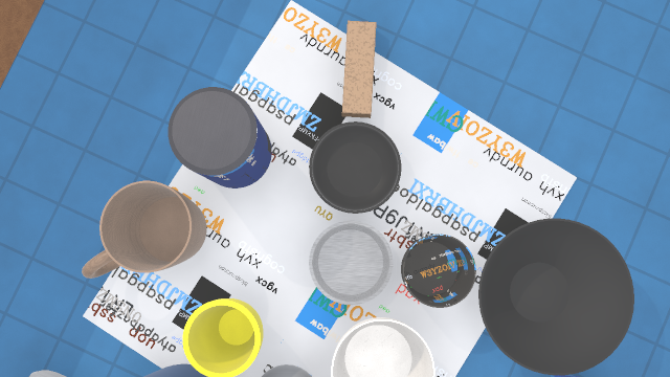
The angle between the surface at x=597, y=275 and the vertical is 39°.
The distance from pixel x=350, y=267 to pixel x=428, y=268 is 7.0 cm.
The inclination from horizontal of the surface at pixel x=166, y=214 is 0°.
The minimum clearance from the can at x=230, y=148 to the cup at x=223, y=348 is 9.3 cm.
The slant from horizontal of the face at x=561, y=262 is 47°.
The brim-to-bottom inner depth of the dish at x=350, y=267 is 1.1 cm.
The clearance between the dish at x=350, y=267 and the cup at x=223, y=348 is 5.5 cm.
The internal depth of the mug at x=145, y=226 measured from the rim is 8.4 cm.
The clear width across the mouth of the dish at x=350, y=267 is 6.8 cm.
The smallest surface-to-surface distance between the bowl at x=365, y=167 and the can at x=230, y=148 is 3.5 cm.
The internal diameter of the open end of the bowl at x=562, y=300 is 12.4 cm.
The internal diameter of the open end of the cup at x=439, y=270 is 5.8 cm.
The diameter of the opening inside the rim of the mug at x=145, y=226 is 6.8 cm.
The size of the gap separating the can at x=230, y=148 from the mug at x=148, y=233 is 2.1 cm.
